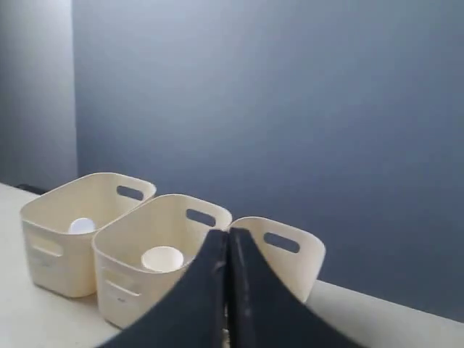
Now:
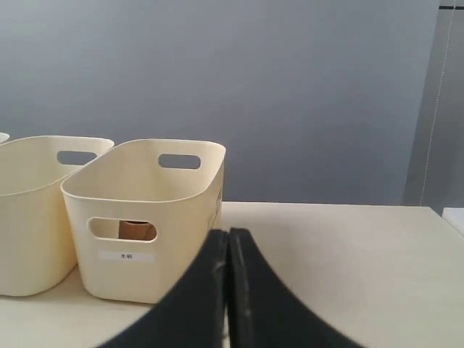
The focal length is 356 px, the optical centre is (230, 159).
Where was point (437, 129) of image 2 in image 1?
out of view
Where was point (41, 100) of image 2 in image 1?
[186, 146]
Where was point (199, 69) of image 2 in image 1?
[323, 148]
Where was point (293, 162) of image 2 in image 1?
[400, 250]
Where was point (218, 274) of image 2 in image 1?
on the gripper
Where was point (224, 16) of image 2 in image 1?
[357, 107]
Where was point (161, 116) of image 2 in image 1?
[280, 179]
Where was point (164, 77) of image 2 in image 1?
[289, 148]
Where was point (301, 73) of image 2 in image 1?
[427, 172]
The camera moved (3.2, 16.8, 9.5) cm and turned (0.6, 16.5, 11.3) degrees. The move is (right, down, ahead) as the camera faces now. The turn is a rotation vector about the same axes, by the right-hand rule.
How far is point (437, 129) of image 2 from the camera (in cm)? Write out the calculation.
In image 1: out of view, so can't triangulate
Depth ≈ 84.0 cm
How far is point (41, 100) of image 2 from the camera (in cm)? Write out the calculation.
In image 1: (186, 146)
Lens distortion: small
Corrected for the turn = (186, 146) rotated by (-0.6, -16.5, -11.3) degrees = (74, 169)
Shift in y = 169 − 100 = 69 px
Pixels from centre = 169 − 159 = 10 px
Depth = (focal length × move down − pixels from centre × move ahead) ÷ shift = (356 × 16.8 − 10 × 9.5) ÷ 69 = (5980.8 − 95) ÷ 69 = 5885.8 ÷ 69 = 85.3 cm
